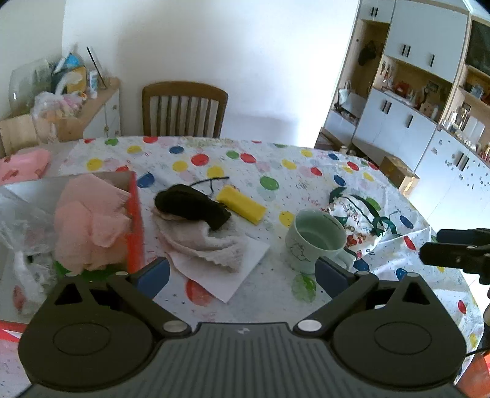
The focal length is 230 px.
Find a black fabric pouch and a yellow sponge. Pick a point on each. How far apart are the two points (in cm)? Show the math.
Black fabric pouch: at (193, 204), depth: about 34.1 cm
Yellow sponge: at (242, 204), depth: about 41.7 cm
Difference across the image: about 7.4 cm
Depth difference = 41.7 - 34.1 = 7.6 cm
Straight-line distance = sqrt(difference across the image^2 + depth difference^2) = sqrt(7.4^2 + 7.6^2) = 10.6 cm
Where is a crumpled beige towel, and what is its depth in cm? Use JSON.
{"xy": [202, 245], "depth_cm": 30.4}
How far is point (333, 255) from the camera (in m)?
0.293
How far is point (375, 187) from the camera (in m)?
0.621
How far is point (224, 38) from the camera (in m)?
0.948
